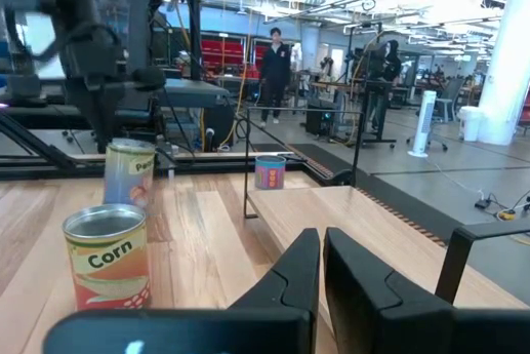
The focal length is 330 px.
> Moving forward 11 inches along where it's aimed, does the hand stay short of the Corn can at <105, 230>?
a: No b: Yes
a
> How far to the side of the end effector does the Corn can at <105, 230> lie?
a: left by 7.1 inches b: right by 7.1 inches
a
